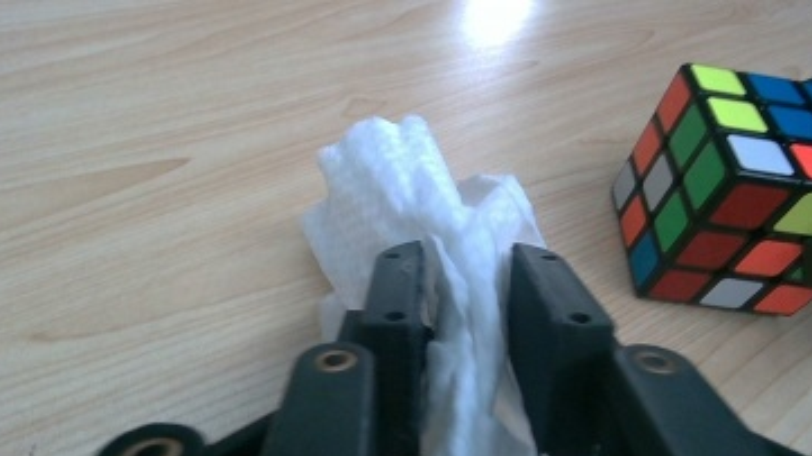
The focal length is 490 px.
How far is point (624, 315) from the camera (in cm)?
16.4
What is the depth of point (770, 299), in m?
0.161
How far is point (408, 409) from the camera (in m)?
0.077
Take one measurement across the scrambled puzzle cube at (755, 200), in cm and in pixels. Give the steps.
Actual size ~ 7.5 cm
Edge pixels: (737, 309), (775, 79)
Size in pixels = sqrt((775 - 737)**2 + (309 - 79)**2) = 233 px
